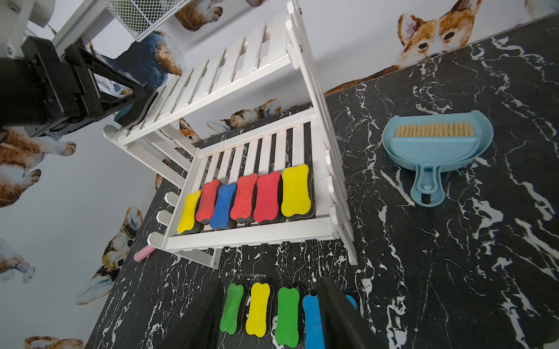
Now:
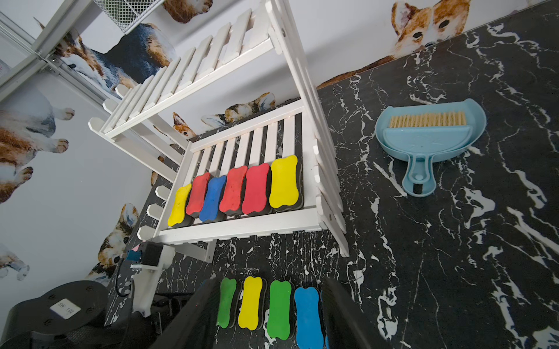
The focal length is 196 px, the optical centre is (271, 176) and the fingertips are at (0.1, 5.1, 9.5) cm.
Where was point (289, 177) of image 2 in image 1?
[300, 186]
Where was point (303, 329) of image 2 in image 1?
[311, 337]
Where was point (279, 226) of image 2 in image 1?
[291, 234]
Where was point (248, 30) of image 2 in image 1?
[263, 44]
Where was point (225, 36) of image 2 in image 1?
[240, 48]
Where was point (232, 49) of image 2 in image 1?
[250, 63]
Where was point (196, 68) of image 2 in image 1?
[212, 79]
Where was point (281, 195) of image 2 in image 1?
[293, 203]
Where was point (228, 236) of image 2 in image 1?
[239, 243]
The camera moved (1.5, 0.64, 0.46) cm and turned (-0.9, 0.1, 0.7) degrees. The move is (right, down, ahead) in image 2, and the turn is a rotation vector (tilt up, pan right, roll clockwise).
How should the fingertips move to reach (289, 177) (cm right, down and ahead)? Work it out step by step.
In image 1: (300, 186)
Lens distortion: small
With the camera's turn undone = (300, 186) rotated by (0.9, -0.1, -0.7) degrees = (300, 183)
Disparity in x = 300 - 289 = 11 px
Pixels from centre = 300 - 271 = 29 px
Depth = (focal length × move right - pixels from centre × move ahead) / disparity = (196 × 1.5 - 29 × 0.46) / 11 = (294 - 13.34) / 11 = 280.66 / 11 = 25.5 cm
Right of the camera = (x - centre x) × depth / focal length = (289 - 271) × 25.5 / 196 = 2.3 cm
Down from the camera = (y - centre y) × depth / focal length = (177 - 176) × 25.5 / 196 = 0.1 cm
Offset = (right, down, depth) - fingertips = (2.3, 0.1, 25.5) - (0.1, 5.1, 9.5) = (2.2, -5.0, 16.0) cm
Would the fingertips close on that exact spot? no
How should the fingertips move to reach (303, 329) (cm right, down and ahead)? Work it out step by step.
In image 1: (311, 337)
Lens distortion: small
With the camera's turn undone = (311, 337) rotated by (0.9, -0.1, -0.7) degrees = (312, 331)
Disparity in x = 312 - 303 = 9 px, too small to triangulate
Estimated depth ≈ 27.5 cm
Right of the camera ≈ 4.6 cm
Down from the camera ≈ 20.1 cm
Offset = (right, down, depth) - fingertips = (4.6, 20.1, 27.5) - (0.1, 5.1, 9.5) = (4.5, 15.0, 18.0) cm
Would the fingertips close on that exact spot? no
